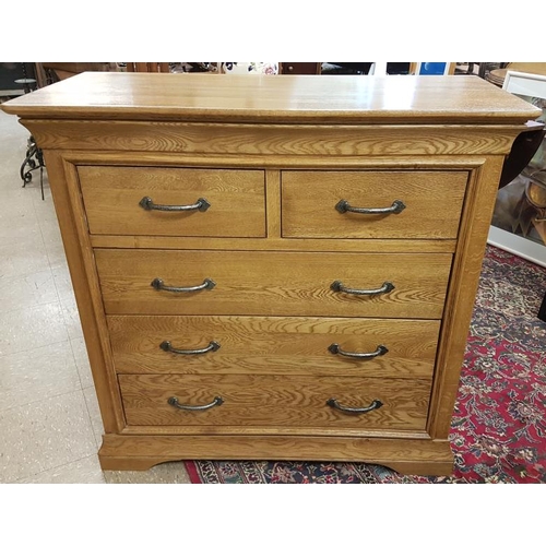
(1) How long is the metal drawer handle at (x=386, y=210) physically?
A) 0.30 m B) 0.03 m C) 0.07 m D) 0.14 m
Solution: D
(2) The wide drawer front at (x=272, y=282) is how far from the camera?
A) 1.61 m B) 0.76 m
Solution: A
(3) Estimate the actual length of the wide drawer front at (x=272, y=282).
A) 0.75 m B) 0.42 m C) 1.36 m
Solution: A
